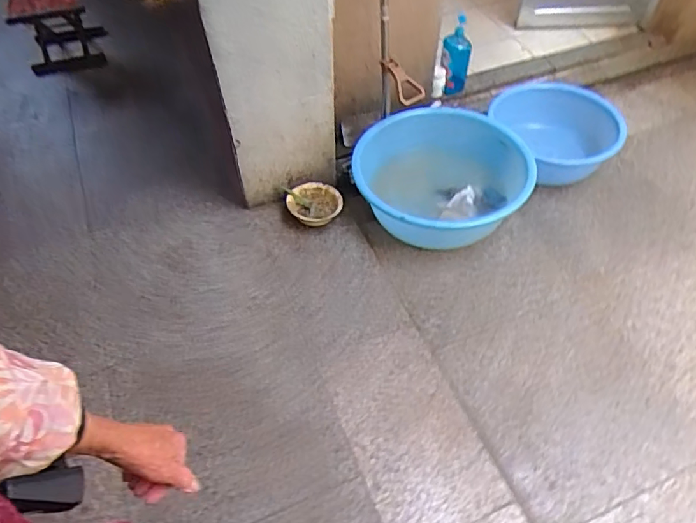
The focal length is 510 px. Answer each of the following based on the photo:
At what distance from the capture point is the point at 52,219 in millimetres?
1671

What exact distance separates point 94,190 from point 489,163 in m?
1.33

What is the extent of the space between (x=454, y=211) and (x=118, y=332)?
1.06m

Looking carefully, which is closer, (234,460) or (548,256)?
(234,460)

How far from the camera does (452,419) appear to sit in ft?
4.14

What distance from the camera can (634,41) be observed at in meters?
2.20

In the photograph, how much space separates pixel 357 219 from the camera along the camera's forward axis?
1.67m

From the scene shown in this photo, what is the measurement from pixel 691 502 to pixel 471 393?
52.1 cm

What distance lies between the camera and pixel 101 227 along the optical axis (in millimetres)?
1632

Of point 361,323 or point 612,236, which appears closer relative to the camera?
point 361,323

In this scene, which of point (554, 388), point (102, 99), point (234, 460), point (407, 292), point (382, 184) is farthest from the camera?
point (102, 99)

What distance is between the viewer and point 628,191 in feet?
5.64

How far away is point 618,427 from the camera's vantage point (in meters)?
1.25

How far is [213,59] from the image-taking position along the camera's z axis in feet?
4.27

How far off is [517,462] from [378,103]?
123.3 cm

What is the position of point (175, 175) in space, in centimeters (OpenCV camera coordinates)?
(-60.5, -30.3, 180.1)

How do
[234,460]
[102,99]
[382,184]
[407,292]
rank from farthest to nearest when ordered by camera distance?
[102,99] > [382,184] > [407,292] > [234,460]

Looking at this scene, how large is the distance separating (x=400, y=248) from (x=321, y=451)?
677mm

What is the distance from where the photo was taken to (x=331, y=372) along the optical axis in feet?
4.31

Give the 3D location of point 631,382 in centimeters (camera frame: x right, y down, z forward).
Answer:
(73.0, 31.0, 131.9)

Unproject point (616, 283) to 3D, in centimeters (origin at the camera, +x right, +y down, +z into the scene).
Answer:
(77.4, 6.4, 148.2)

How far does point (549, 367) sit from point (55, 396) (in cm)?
121.5

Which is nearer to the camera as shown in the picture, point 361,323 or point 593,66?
point 361,323
